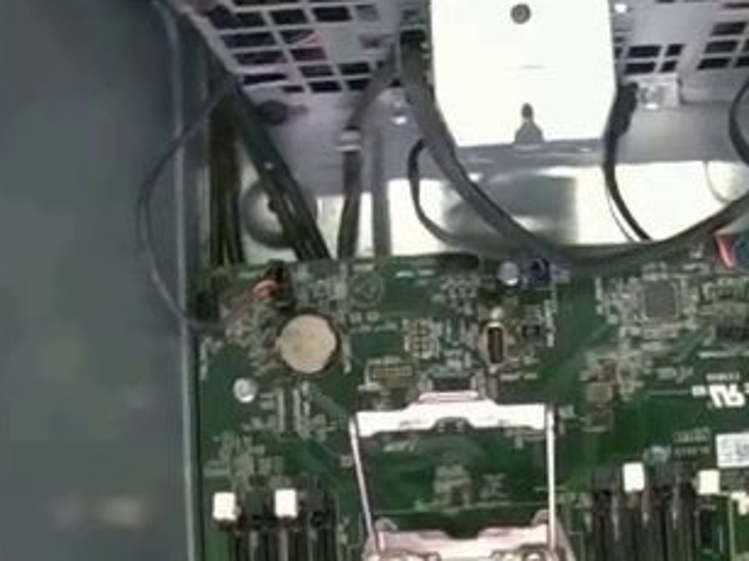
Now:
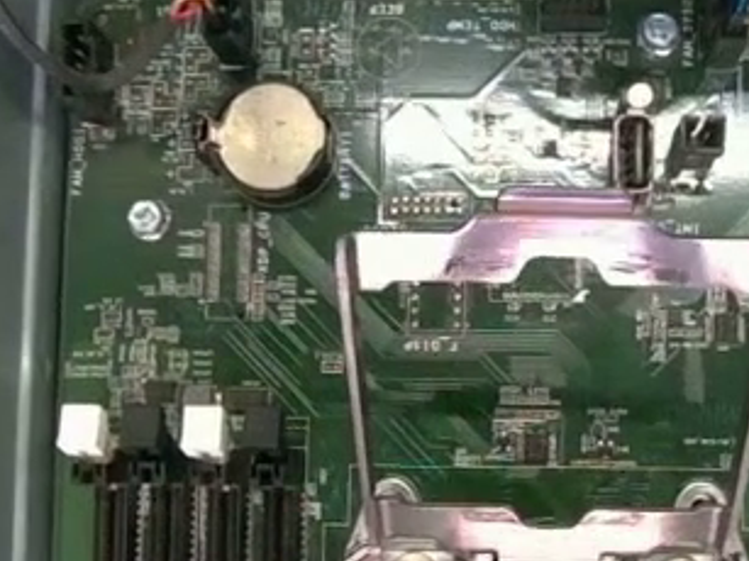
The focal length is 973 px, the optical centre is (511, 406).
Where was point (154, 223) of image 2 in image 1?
[247, 391]
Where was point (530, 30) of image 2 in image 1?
[441, 273]
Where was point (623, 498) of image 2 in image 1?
[504, 520]
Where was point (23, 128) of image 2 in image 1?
[176, 346]
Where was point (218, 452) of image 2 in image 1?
[293, 513]
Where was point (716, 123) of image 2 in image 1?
[539, 322]
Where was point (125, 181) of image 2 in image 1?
[230, 369]
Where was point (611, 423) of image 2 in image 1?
[496, 482]
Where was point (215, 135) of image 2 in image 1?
[278, 345]
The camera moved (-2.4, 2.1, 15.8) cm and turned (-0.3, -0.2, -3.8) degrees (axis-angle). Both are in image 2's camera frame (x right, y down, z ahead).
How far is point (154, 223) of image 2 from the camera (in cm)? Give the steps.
Match in image 1: (247, 391)
Lens distortion: small
Corrected for the turn = (247, 391) rotated by (0.3, 0.2, 3.8) degrees = (252, 369)
Shift in y = 369 - 223 = 146 px
Pixels from centre = 369 - 406 = -37 px
Depth = (focal length * move down - pixels from centre * move ahead) / shift = (973 * 2.1 - (-37) * 15.8) / 146 = (2043.3 - (-584.6)) / 146 = 2627.9 / 146 = 18.0 cm
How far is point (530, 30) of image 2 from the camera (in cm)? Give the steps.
Match in image 1: (441, 273)
Lens distortion: small
Corrected for the turn = (441, 273) rotated by (0.3, 0.2, 3.8) degrees = (454, 264)
Shift in y = 264 - 30 = 234 px
Pixels from centre = 264 - 406 = -142 px
Depth = (focal length * move down - pixels from centre * move ahead) / shift = (973 * 2.1 - (-142) * 15.8) / 234 = (2043.3 - (-2243.6)) / 234 = 4286.9 / 234 = 18.3 cm
